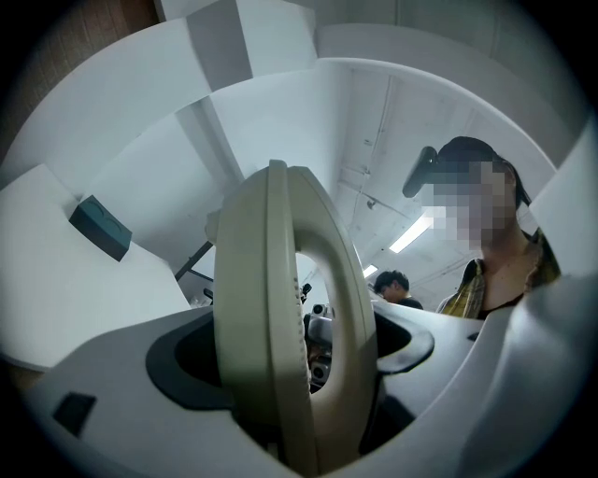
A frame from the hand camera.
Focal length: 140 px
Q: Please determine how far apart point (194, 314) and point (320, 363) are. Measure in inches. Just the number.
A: 8.3
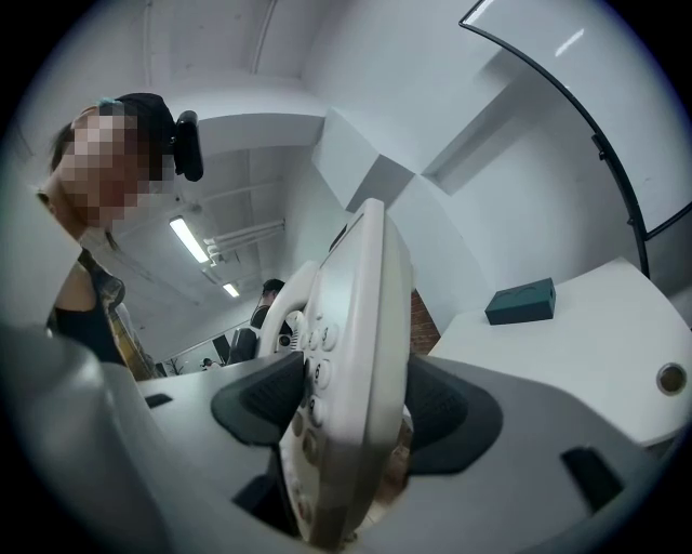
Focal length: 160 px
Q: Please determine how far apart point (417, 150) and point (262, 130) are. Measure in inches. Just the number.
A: 29.2
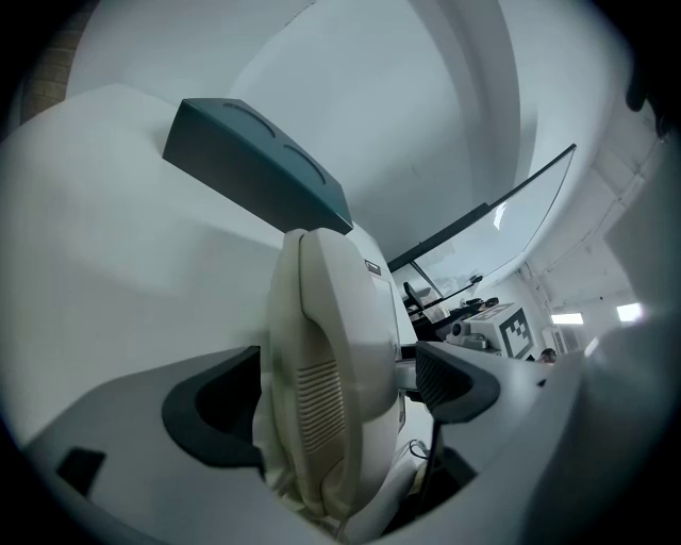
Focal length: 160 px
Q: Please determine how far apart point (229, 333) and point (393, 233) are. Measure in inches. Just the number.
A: 34.9
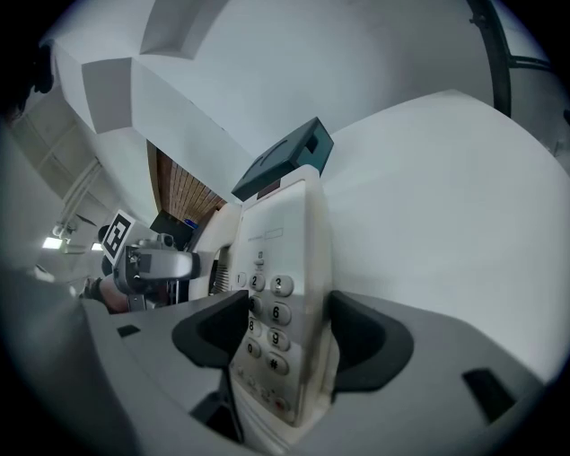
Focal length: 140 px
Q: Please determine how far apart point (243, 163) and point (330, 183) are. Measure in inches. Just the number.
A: 16.0
